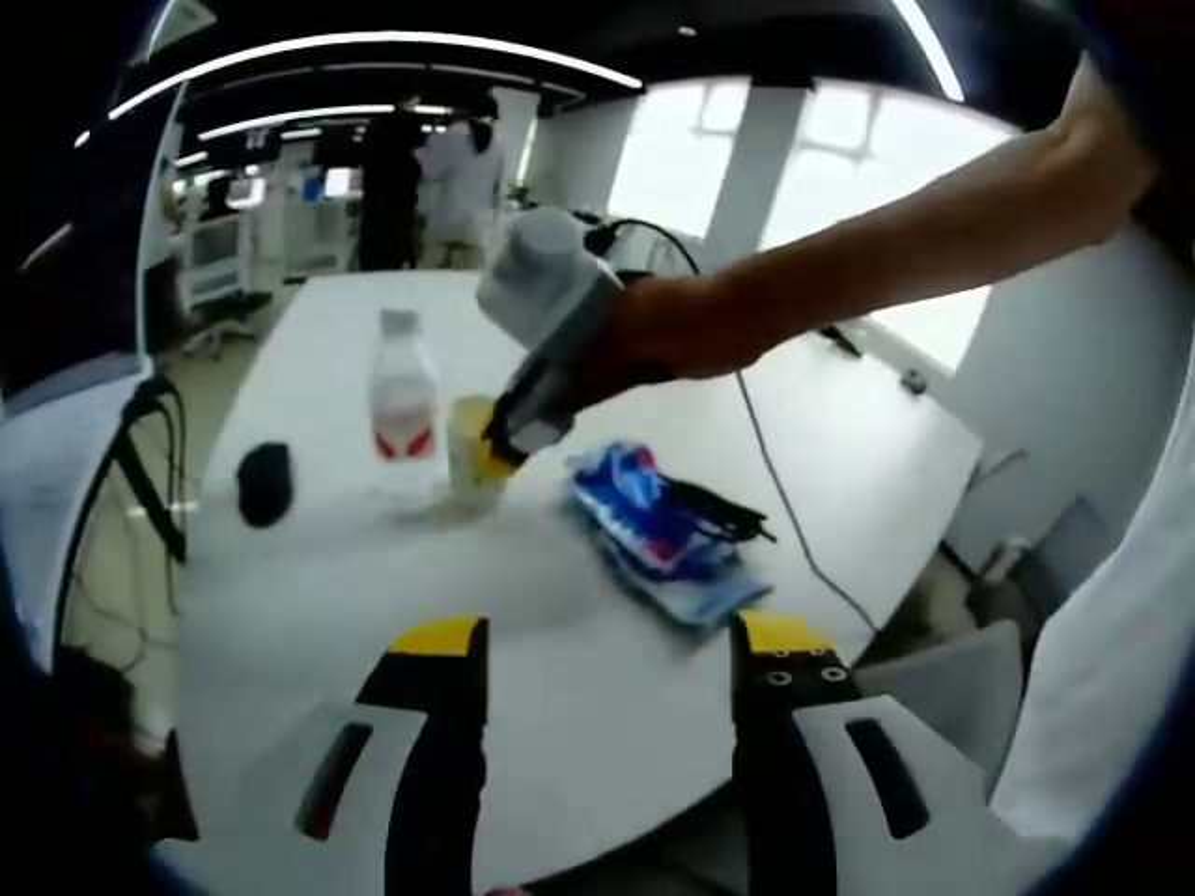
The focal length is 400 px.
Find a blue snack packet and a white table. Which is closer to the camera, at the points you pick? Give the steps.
Blue snack packet: pixel (650, 534), depth ≈ 34.0 cm
White table: pixel (617, 693), depth ≈ 23.4 cm
Compare the depths: 23.4 < 34.0
Closer: white table
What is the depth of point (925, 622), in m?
1.351
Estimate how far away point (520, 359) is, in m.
0.606
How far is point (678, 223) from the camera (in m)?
3.474
